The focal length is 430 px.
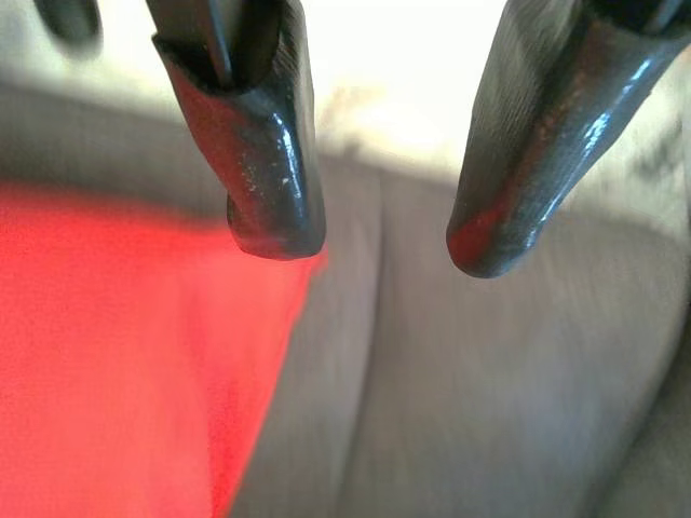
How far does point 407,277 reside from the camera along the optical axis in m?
0.411

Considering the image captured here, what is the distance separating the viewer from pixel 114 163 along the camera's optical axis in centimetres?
30.0

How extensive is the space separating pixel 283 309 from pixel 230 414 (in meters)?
0.073

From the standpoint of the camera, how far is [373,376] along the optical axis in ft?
1.351

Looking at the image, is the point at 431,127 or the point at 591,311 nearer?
the point at 591,311

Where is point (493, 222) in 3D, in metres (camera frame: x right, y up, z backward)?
(0.027, 0.008, -0.078)

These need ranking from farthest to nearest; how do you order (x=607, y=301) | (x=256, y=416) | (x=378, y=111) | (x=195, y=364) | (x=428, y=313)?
1. (x=378, y=111)
2. (x=607, y=301)
3. (x=428, y=313)
4. (x=256, y=416)
5. (x=195, y=364)

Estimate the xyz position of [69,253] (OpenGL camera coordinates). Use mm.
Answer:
(-124, 5, -188)

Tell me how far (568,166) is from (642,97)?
1.2 cm

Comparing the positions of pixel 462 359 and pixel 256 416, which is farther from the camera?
pixel 462 359

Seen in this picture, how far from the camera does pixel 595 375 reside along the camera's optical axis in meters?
0.501

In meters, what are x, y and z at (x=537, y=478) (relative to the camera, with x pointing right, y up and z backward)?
(0.234, -0.264, -0.520)

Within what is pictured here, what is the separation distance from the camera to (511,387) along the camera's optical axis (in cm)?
45.2

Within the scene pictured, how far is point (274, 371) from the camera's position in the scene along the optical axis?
0.305 meters

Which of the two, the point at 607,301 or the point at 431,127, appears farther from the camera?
the point at 431,127

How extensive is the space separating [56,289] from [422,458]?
383mm

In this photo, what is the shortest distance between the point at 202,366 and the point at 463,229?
187 mm

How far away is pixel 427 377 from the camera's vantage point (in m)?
0.422

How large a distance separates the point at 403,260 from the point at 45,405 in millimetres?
300

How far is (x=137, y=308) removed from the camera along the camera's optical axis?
0.198 metres

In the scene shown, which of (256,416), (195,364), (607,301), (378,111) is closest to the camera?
(195,364)

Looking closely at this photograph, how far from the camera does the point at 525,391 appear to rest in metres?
0.460

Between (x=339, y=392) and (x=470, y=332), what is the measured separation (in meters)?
0.143
